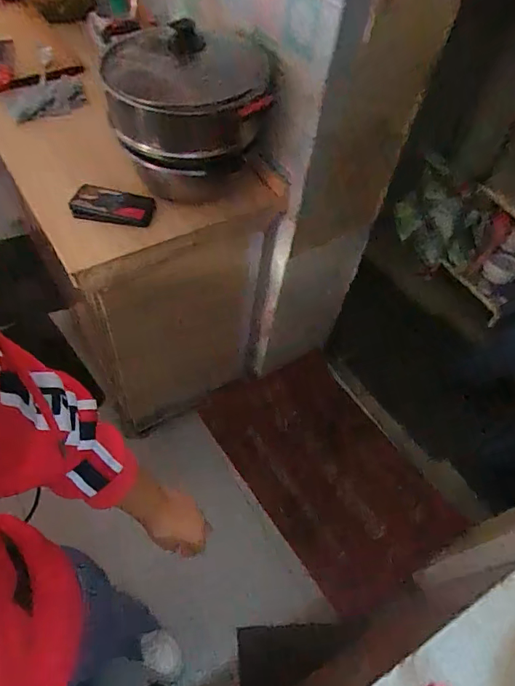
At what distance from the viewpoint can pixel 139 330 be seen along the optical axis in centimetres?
115.6

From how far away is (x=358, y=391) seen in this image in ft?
4.879

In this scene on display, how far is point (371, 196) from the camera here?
3.501 ft

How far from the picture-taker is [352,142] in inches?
38.08

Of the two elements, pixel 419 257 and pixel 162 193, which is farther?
pixel 419 257

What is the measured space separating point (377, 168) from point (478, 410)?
0.789 meters

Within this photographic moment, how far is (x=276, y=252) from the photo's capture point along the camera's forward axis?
1.122 meters

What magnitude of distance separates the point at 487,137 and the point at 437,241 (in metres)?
0.380

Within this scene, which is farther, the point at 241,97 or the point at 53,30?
the point at 53,30

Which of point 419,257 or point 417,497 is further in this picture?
point 419,257

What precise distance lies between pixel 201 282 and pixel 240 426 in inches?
21.57

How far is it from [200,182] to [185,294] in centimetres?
27.4

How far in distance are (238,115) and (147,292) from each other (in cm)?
41.9

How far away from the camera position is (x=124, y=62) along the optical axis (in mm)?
909

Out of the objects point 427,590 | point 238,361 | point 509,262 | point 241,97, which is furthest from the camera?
point 509,262

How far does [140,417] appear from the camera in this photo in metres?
1.359

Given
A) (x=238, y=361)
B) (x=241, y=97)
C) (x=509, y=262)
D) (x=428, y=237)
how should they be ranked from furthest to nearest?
(x=428, y=237) > (x=509, y=262) > (x=238, y=361) > (x=241, y=97)

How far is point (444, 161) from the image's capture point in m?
1.910

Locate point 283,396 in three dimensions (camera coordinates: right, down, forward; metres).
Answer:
(0.078, 0.172, 1.435)

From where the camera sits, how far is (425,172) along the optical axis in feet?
6.480

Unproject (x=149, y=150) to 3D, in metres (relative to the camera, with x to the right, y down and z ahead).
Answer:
(-0.194, -0.338, 0.839)

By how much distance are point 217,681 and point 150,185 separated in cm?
114.6

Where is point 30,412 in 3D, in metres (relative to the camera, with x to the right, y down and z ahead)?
(-0.142, 0.043, 0.274)
